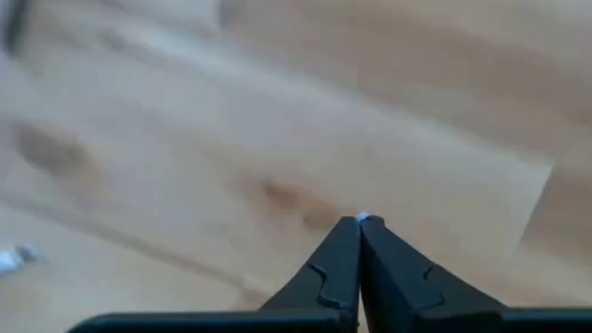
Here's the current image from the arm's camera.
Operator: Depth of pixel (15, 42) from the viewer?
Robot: Approximately 0.169 m.
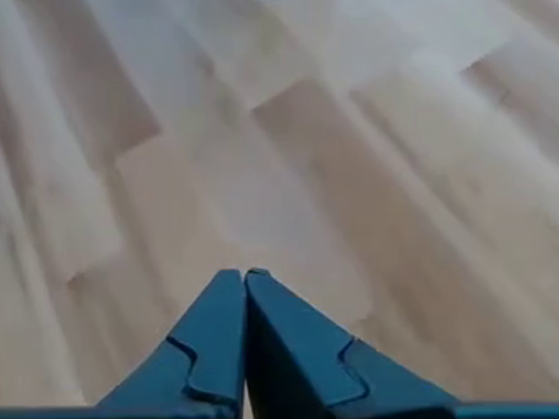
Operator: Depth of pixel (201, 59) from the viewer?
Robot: Approximately 0.303 m.
